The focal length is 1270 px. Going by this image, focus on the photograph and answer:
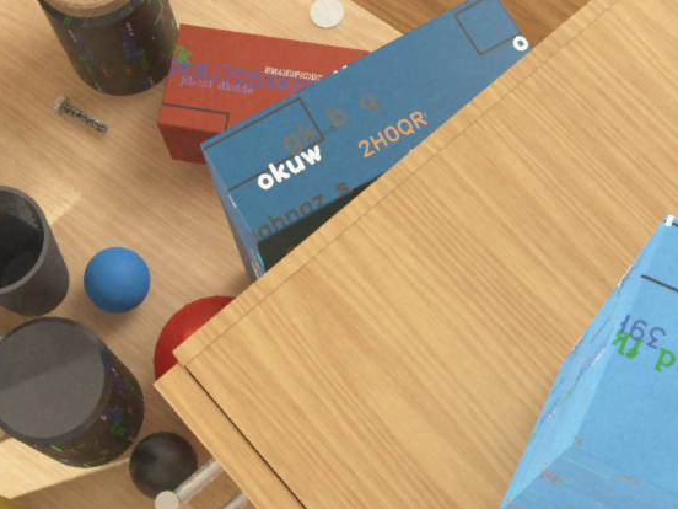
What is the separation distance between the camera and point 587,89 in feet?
1.791

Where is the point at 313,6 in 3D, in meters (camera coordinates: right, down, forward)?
(-0.018, -0.171, 0.885)

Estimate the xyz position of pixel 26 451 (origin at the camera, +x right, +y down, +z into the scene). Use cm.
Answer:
(-20.0, 12.6, 80.4)

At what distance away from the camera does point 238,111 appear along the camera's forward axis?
0.798 metres

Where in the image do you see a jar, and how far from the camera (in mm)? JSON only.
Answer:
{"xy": [105, 3], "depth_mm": 752}

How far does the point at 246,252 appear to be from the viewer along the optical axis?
0.725 metres

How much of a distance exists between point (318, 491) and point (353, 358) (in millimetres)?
55

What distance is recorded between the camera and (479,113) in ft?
1.783

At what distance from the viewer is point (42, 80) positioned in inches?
34.55

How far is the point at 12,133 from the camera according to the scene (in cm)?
86.7

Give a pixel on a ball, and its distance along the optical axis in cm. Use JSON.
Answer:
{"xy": [162, 462], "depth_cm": 75.7}

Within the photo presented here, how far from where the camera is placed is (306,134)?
62.0cm

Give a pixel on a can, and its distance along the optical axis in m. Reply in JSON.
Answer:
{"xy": [63, 392], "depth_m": 0.703}

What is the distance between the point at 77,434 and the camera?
0.699 meters
